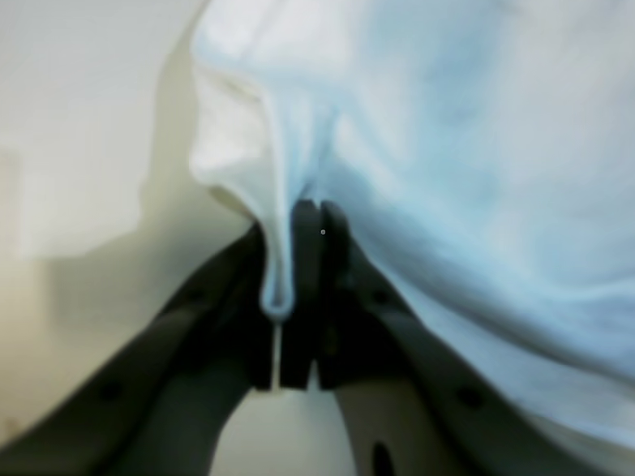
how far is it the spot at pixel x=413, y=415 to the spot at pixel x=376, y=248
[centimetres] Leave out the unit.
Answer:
7.2
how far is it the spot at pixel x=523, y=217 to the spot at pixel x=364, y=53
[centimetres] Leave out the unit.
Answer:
7.2
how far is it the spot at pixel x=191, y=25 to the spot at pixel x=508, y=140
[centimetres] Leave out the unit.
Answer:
10.1
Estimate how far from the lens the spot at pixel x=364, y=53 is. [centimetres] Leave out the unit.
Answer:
12.9
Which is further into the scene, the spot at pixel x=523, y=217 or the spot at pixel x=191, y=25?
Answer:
spot at pixel x=523, y=217
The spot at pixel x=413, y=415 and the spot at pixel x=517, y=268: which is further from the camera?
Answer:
spot at pixel x=517, y=268
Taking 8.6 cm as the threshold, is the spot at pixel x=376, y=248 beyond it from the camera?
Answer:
Yep
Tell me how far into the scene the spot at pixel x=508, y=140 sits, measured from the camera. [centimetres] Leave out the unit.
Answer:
14.2
